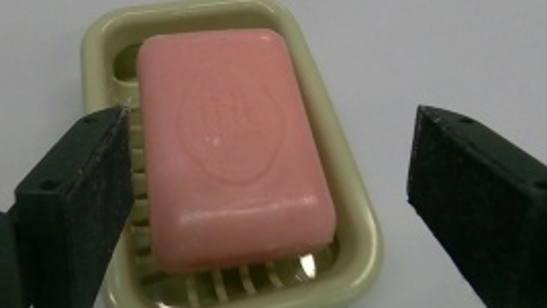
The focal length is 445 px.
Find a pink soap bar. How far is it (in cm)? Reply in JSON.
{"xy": [231, 146], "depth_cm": 13.0}
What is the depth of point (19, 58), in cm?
19.7
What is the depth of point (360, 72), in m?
0.20
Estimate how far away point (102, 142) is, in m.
0.08
